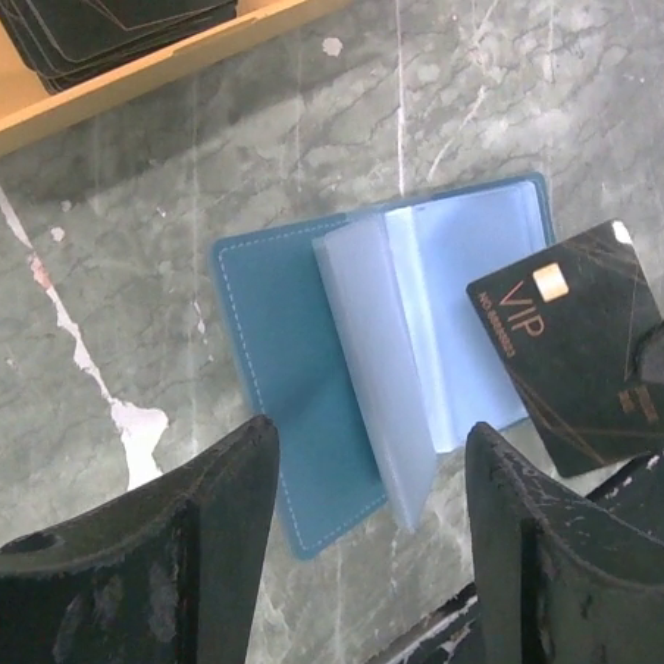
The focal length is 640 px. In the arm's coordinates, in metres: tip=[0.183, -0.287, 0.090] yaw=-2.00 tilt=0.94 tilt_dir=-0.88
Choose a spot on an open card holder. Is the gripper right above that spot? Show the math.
Open card holder: pixel (282, 323)
Going straight down, the gripper lands at: (260, 391)
Gap right in the picture ≈ 0.008 m
Gap up in the picture ≈ 0.023 m
Picture right, in the arm's axes = (cos(yaw), sin(yaw)) = (cos(-2.00), sin(-2.00)) = (-0.416, -0.909)
Picture up, in the arm's axes = (-sin(yaw), cos(yaw)) = (0.909, -0.416)
Move = gap right · picture right + gap up · picture up = 0.008 · (-0.416, -0.909) + 0.023 · (0.909, -0.416) = (0.018, -0.017) m
Goal = tip + move = (0.183, -0.287) + (0.018, -0.017) = (0.201, -0.304) m
Length of the move = √(0.018² + (-0.017)²) = 0.025 m
Lined up (within 0.02 m)? 0.025 ≥ 0.02, so no
